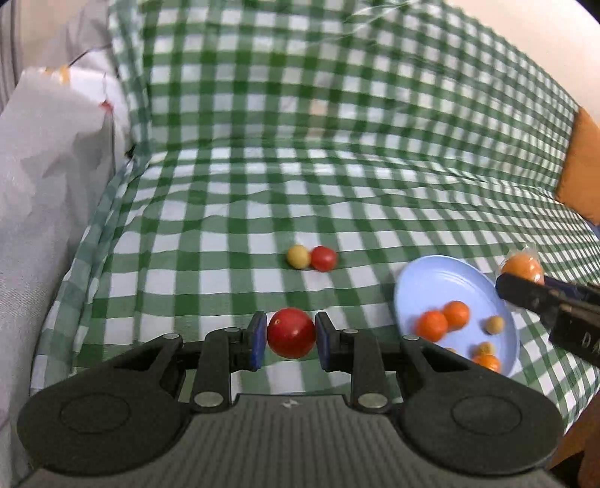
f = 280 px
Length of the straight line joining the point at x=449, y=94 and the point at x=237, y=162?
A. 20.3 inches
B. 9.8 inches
A.

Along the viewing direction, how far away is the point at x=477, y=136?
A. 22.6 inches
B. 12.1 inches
A.

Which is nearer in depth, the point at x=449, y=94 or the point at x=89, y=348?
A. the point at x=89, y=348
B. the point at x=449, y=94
A.

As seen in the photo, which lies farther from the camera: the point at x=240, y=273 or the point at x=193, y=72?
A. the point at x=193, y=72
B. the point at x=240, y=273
A.

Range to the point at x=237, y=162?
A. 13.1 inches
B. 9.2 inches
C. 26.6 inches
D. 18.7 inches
D.

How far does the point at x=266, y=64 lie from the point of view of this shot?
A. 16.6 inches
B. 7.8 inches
A.

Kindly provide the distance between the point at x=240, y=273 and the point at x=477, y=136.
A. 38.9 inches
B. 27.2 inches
B.

